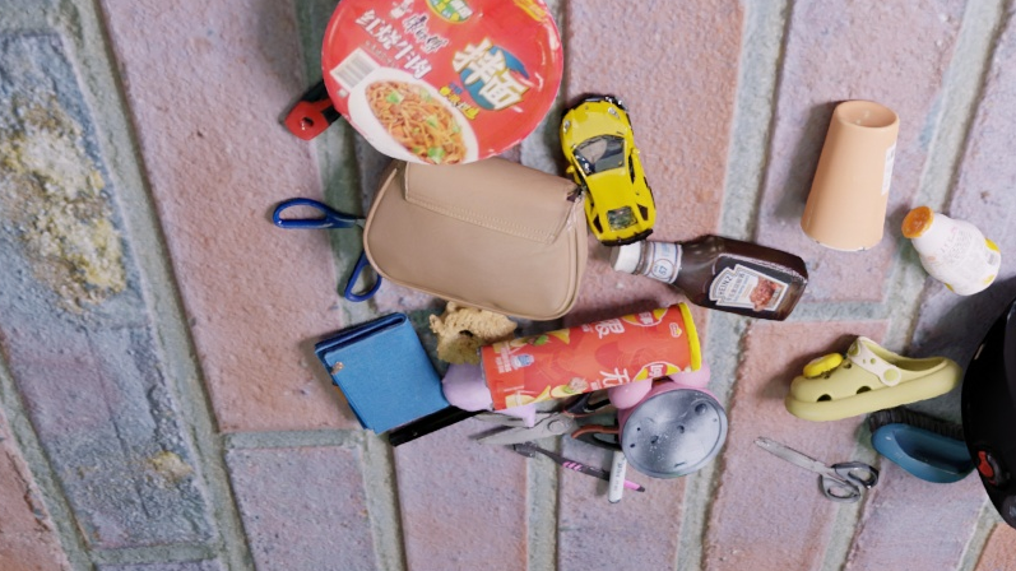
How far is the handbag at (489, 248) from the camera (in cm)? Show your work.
Edges: (363, 239), (588, 239)
Actual size parallel to the image plane ≈ 20.7 cm
Apparent size = 588 - 363 = 225 px
Focal length ≈ 1170 px
Distance from the camera = focal length × actual size / apparent size = 1170 × 20.7 / 225 = 107.6 cm
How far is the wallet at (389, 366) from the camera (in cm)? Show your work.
Edges: (355, 324), (405, 425)
Actual size parallel to the image plane ≈ 11.9 cm
Apparent size = √((405 - 355)² + (425 - 324)²) = 113 px
Distance from the camera = focal length × actual size / apparent size = 1170 × 11.9 / 113 = 123.2 cm
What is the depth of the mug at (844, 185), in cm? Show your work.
Edges: (872, 101), (835, 249)
Actual size parallel to the image plane ≈ 14.2 cm
Apparent size = √((872 - 835)² + (249 - 101)²) = 153 px
Distance from the camera = focal length × actual size / apparent size = 1170 × 14.2 / 153 = 108.6 cm
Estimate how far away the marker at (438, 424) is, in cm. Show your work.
Edges: (392, 446), (483, 411)
Actual size parallel to the image plane ≈ 10.9 cm
Apparent size = √((483 - 392)² + (446 - 411)²) = 97 px
Distance from the camera = focal length × actual size / apparent size = 1170 × 10.9 / 97 = 131.5 cm
